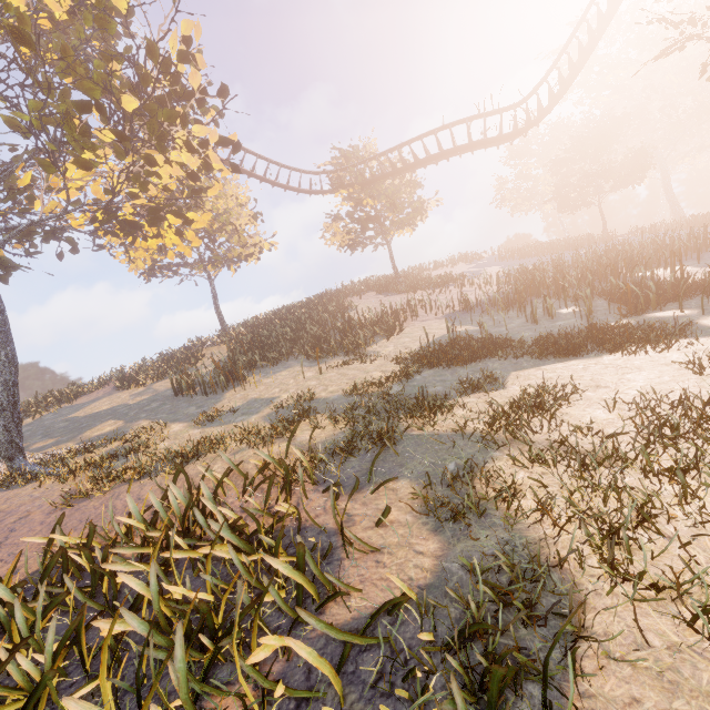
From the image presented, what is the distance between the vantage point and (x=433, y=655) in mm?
2766

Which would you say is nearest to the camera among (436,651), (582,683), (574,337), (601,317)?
(582,683)

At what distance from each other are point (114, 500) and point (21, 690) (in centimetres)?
432

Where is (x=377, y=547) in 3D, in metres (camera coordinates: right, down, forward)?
(0.26, 2.23, 4.11)

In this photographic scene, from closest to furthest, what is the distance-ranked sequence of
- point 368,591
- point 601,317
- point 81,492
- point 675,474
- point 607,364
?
point 368,591 < point 675,474 < point 81,492 < point 607,364 < point 601,317

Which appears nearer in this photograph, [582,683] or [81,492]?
[582,683]

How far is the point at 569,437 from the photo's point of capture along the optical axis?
5.53 m

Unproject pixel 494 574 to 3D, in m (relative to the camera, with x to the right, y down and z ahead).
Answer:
(1.33, 2.09, 3.38)

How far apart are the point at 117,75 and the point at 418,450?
1318cm

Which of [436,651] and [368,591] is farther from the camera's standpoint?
[368,591]

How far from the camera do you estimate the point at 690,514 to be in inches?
135

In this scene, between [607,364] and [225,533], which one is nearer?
[225,533]

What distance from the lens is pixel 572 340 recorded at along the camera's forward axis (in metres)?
9.66

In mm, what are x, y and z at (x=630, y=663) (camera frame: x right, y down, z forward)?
(1873, 2099, 2412)

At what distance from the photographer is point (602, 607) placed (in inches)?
112

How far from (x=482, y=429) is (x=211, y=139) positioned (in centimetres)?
1208

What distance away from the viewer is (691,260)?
647 inches

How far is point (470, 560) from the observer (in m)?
3.61

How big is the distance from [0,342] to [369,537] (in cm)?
1300

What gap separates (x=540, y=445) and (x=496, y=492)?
1.59 metres

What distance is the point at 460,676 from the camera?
2.57 meters

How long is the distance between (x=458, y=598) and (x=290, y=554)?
2160 mm

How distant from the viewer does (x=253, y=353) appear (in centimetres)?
2030
